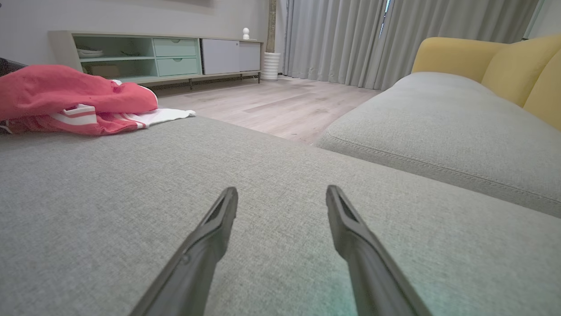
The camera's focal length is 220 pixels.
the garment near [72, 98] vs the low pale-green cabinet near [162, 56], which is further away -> That would be the low pale-green cabinet.
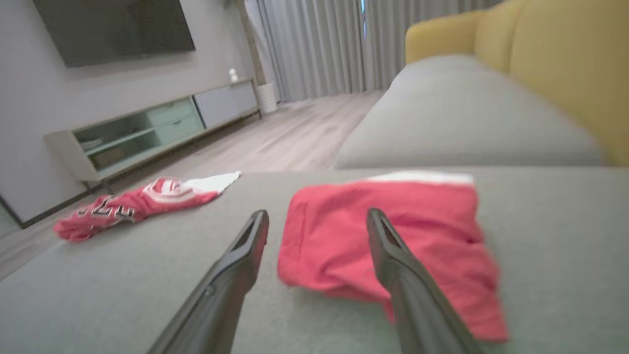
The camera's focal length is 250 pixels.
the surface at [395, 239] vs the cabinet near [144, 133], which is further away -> That would be the cabinet near [144, 133].
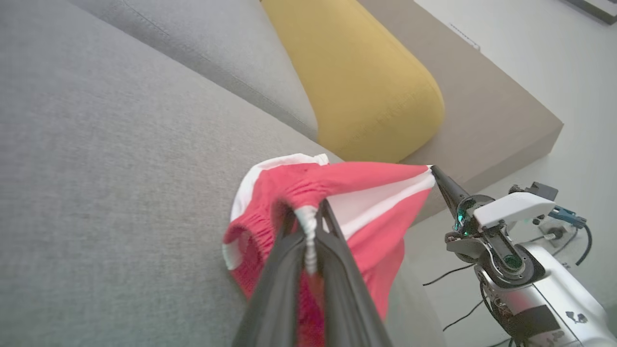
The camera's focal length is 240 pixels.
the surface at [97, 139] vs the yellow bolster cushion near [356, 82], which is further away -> That would be the yellow bolster cushion near [356, 82].
